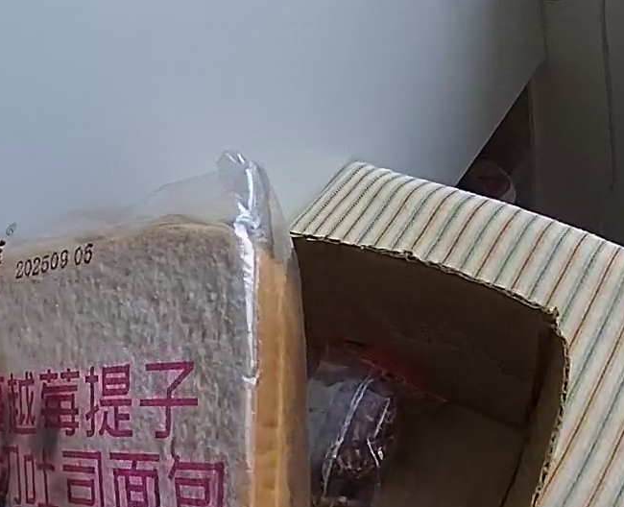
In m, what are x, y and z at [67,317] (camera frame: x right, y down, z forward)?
(-0.047, 0.012, 0.107)

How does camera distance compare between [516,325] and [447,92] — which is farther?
[447,92]

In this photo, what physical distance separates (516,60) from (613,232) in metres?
0.271

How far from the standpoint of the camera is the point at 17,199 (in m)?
0.202

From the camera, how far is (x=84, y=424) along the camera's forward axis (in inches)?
3.87

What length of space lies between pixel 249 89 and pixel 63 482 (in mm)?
225

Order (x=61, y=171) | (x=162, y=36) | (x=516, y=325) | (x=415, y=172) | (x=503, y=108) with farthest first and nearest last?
(x=503, y=108) → (x=415, y=172) → (x=162, y=36) → (x=61, y=171) → (x=516, y=325)

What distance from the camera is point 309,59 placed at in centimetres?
31.2

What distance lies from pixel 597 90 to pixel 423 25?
293 mm

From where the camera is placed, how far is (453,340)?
20.6 centimetres

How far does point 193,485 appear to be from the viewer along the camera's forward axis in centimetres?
8.9

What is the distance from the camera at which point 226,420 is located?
9.2 centimetres

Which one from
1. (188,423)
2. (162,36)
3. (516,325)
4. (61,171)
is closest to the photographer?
(188,423)

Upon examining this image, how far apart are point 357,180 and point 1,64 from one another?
20.4cm

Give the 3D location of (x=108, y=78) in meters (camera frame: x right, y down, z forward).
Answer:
(-0.076, -0.072, 0.220)

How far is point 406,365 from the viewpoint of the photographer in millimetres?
226

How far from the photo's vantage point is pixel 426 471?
0.670 feet

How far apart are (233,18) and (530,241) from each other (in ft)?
0.557

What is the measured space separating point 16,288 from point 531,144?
696 millimetres

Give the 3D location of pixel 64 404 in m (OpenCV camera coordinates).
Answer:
(-0.046, 0.028, 0.101)

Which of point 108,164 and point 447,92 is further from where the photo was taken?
point 447,92

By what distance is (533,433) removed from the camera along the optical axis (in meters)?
0.183

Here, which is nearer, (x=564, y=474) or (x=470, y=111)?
(x=564, y=474)
